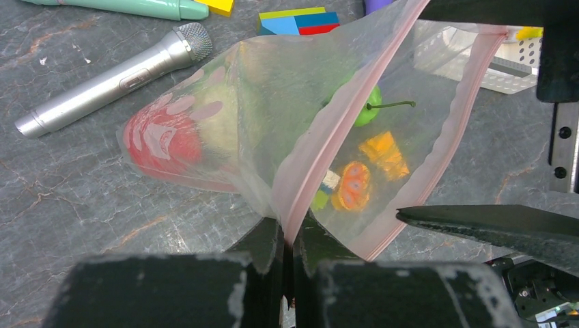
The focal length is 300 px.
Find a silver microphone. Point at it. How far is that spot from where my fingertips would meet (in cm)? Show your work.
Where the fingertips would meet: at (290, 202), depth: about 14.9 cm
Silver microphone: at (184, 47), depth: about 35.1 cm
Forward = object depth - fingertip depth = 35.1 - 14.9 = 20.2 cm
Right of the fingertips: about -12.9 cm
Down from the fingertips: about -15.9 cm
Distance = sqrt(forward^2 + right^2 + down^2) = sqrt(20.2^2 + (-12.9)^2 + (-15.9)^2) = 28.8 cm
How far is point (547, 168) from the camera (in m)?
0.49
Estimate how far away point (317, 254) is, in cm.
7.8
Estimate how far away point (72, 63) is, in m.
0.36
